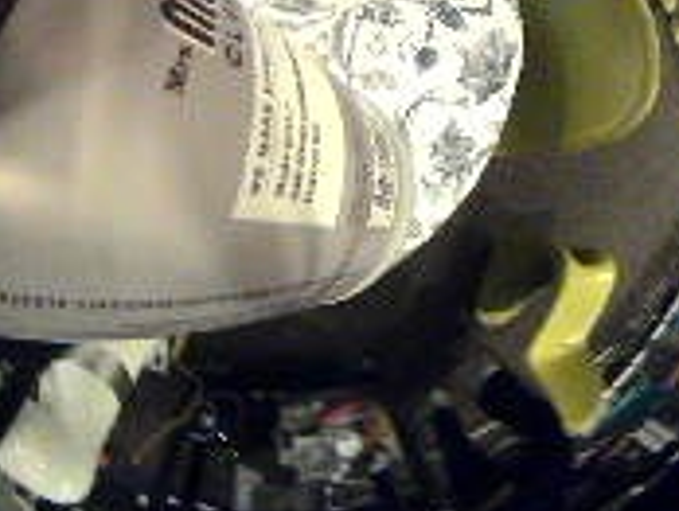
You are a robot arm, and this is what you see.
Please report the distance between the lens and point (154, 353).
A) 0.32 metres B) 0.45 metres C) 0.92 metres D) 0.64 metres
B
distance camera point (442, 356)
A) 1.95 metres B) 1.00 metres
A
What distance is point (431, 165) from the camera at?
A) 0.37 metres B) 0.17 metres
A
Is point (489, 185) nearer to the camera than point (485, 275), or the other way round?
A) point (489, 185) B) point (485, 275)
A
Give me the direct distance from point (337, 345) to point (435, 294).
A) 0.58 metres B) 1.05 metres C) 1.88 metres D) 0.33 metres
A
Quick one: depth of point (435, 294)?
A) 0.40 metres B) 1.75 metres C) 3.64 metres D) 0.84 metres
B
For the log: distance between point (489, 185) and point (442, 356)?
A) 1.74 metres B) 1.08 metres C) 2.80 metres D) 0.67 metres
B
